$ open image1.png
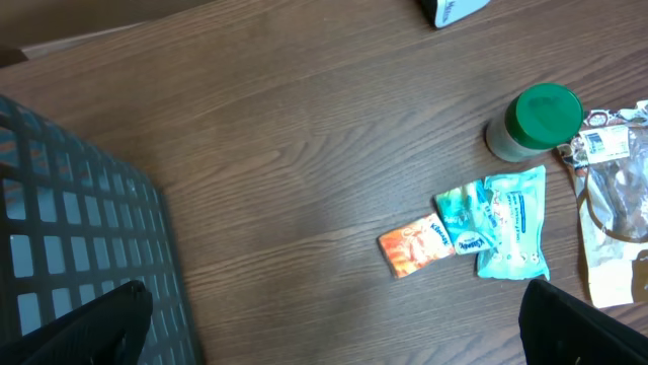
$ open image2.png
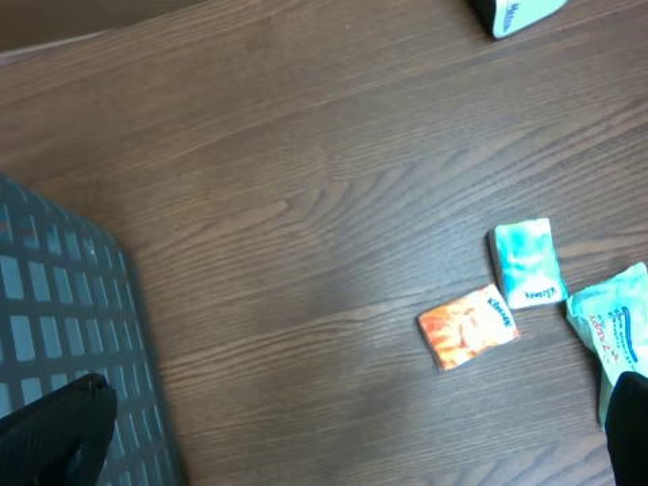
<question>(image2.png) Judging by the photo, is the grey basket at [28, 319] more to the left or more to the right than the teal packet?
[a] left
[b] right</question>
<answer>[a]</answer>
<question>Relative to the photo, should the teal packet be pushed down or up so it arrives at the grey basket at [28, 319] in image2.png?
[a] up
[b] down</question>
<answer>[b]</answer>
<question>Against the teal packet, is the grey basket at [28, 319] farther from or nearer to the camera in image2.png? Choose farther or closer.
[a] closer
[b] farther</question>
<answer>[a]</answer>
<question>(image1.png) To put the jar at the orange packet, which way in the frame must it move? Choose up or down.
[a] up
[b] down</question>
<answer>[b]</answer>
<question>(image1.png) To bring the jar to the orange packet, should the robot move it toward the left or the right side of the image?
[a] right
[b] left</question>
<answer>[b]</answer>
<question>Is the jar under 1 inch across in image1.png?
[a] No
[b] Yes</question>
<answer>[a]</answer>
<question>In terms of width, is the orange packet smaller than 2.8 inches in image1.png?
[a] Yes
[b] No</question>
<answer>[a]</answer>
